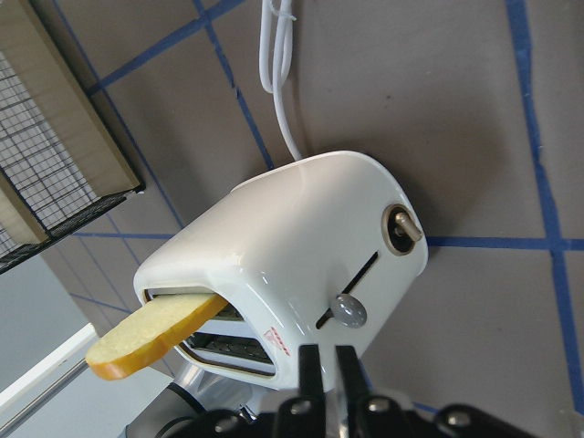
Could you estimate how far point (110,213) is from the camera, in metres? A rough figure will do. 0.78 meters
Could you estimate how far point (550,258) is from the camera, in metres? A rough figure will do. 0.31 meters
Could you estimate how far point (475,192) is from the camera, in metres? A rough figure will do. 0.31 meters
